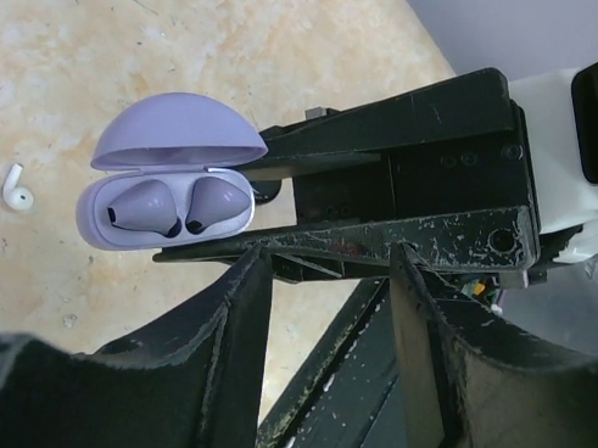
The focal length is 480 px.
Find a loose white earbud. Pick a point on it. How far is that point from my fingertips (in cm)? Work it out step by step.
Where the fingertips would meet: pixel (332, 255), depth ~ 14.9 cm
Loose white earbud: pixel (15, 189), depth ~ 31.6 cm
Ahead = object depth - fingertip depth = 31.6 - 14.9 = 16.7 cm
Right of the fingertips ~ -21.1 cm
Down from the fingertips ~ -2.3 cm
Straight-line distance = sqrt(ahead**2 + right**2 + down**2) = sqrt(16.7**2 + (-21.1)**2 + (-2.3)**2) = 27.0 cm
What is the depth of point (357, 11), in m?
0.606
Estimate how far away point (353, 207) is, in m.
0.198
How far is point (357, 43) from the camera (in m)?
0.589
